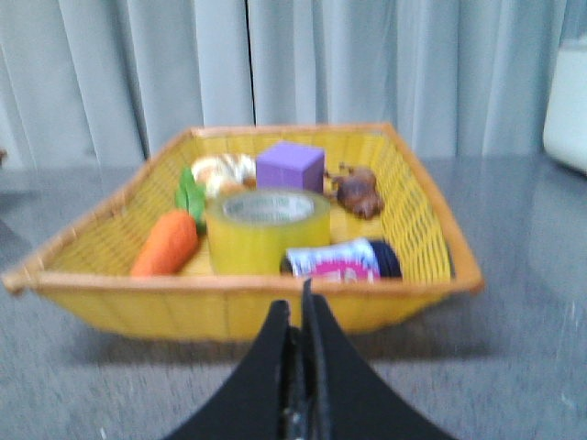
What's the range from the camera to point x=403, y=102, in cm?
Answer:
Point x=403, y=102 lies at roughly 74.8cm from the camera.
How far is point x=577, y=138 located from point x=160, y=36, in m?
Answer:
distance from point x=577, y=138 to point x=160, y=36 is roughly 0.617m
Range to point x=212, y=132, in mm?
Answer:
Point x=212, y=132 sits 613mm from the camera.
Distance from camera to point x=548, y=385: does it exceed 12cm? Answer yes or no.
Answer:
Yes.
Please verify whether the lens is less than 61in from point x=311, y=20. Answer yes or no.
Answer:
Yes.
